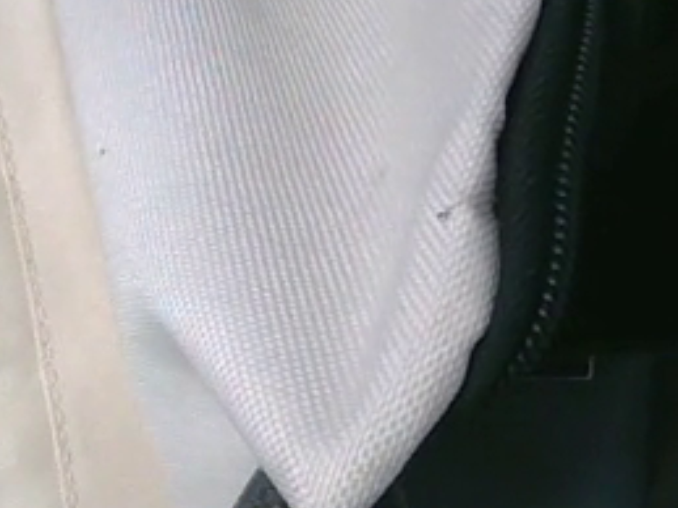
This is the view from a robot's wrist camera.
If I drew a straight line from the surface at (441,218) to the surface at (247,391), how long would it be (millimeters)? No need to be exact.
27

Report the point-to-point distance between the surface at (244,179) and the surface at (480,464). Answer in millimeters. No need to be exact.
224

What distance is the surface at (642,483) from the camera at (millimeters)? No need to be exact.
320

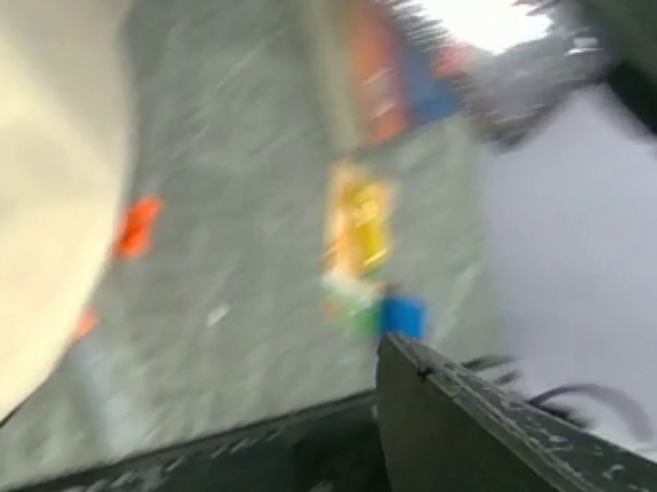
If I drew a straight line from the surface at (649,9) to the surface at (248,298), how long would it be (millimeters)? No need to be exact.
358

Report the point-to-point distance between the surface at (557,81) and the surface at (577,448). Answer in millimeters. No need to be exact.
195

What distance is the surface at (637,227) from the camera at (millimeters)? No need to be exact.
854

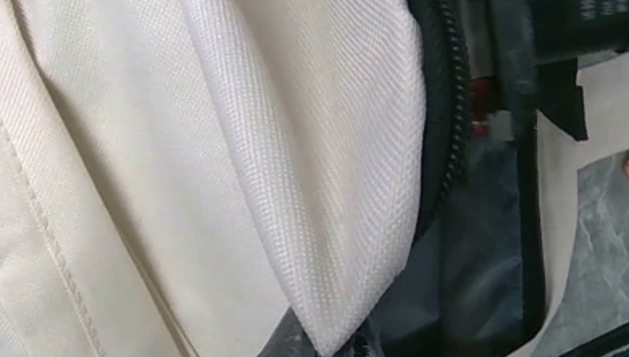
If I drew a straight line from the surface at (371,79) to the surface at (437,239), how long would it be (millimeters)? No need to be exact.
225

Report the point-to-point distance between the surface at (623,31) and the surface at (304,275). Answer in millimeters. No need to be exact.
145

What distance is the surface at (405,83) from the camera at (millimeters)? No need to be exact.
123

